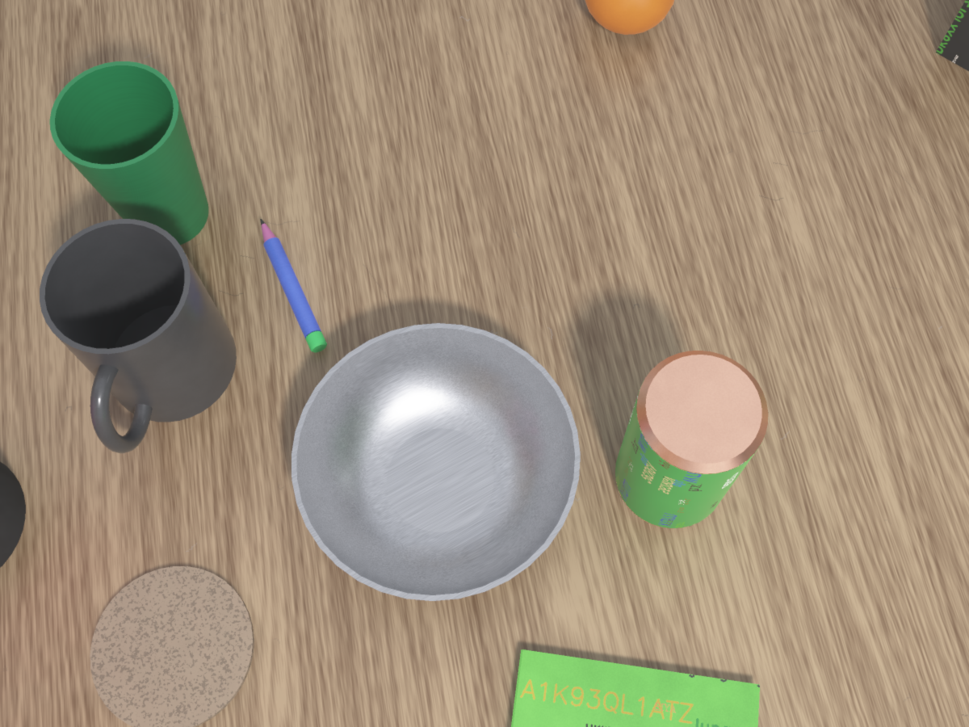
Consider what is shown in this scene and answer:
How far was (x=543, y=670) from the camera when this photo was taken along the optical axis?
0.602 meters

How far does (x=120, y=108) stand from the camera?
667mm

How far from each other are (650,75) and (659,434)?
0.333 metres

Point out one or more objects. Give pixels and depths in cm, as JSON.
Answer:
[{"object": "bowl", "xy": [435, 462], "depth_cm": 65.5}, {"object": "can", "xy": [689, 438], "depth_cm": 53.5}]

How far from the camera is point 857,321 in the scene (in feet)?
2.265

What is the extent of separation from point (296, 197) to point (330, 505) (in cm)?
22.5

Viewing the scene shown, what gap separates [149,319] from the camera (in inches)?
27.35

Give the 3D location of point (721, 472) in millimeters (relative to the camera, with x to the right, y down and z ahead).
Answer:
(117, 54, 533)

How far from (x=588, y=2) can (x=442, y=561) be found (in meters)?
0.400

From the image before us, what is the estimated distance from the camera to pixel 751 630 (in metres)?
0.618

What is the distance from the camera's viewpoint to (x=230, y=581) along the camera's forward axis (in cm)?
63.4

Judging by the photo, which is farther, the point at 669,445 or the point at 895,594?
the point at 895,594

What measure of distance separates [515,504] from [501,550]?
0.032m

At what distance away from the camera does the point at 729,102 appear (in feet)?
2.477

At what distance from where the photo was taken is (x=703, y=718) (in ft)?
1.940

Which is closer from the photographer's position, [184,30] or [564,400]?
[564,400]

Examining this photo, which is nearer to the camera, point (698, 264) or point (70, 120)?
point (70, 120)

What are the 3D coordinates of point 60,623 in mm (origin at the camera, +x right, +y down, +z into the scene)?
(-246, 151, 626)
